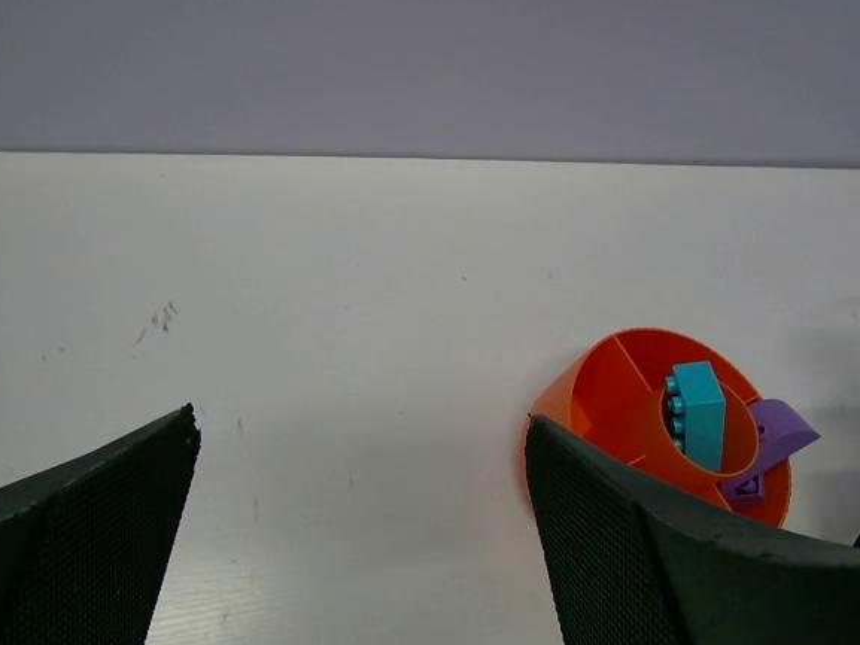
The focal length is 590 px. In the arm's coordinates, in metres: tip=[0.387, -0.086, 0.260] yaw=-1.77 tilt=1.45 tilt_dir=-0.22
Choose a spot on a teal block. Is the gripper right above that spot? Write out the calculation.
Teal block: at (696, 402)
Spot straight below the gripper: (305, 597)
Gap right in the image ≈ 0.188 m
Gap up in the image ≈ 0.077 m
Image right, in the arm's axes = (cos(yaw), sin(yaw)) = (cos(-1.77), sin(-1.77)) = (-0.198, -0.980)
Image up, in the arm's axes = (-sin(yaw), cos(yaw)) = (0.980, -0.198)
Move = gap right × image right + gap up × image up = 0.188 × (-0.198, -0.980) + 0.077 × (0.980, -0.198) = (0.038, -0.199) m
Target = tip + move = (0.387, -0.086) + (0.038, -0.199) = (0.425, -0.285) m
Distance to move = √(0.038² + (-0.199)²) = 0.203 m
Lined up (within 0.02 m)? 0.203 ≥ 0.02, so no
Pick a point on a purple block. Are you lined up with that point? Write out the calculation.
Purple block: at (786, 432)
Spot straight below the gripper: (305, 597)
Gap right in the image ≈ 0.266 m
Gap up in the image ≈ 0.080 m
Image right, in the arm's axes = (cos(yaw), sin(yaw)) = (cos(-1.77), sin(-1.77)) = (-0.198, -0.980)
Image up, in the arm's axes = (-sin(yaw), cos(yaw)) = (0.980, -0.198)
Move = gap right × image right + gap up × image up = 0.266 × (-0.198, -0.980) + 0.080 × (0.980, -0.198) = (0.026, -0.277) m
Target = tip + move = (0.387, -0.086) + (0.026, -0.277) = (0.413, -0.363) m
Distance to move = √(0.026² + (-0.277)²) = 0.278 m
Lined up (within 0.02 m)? 0.278 ≥ 0.02, so no
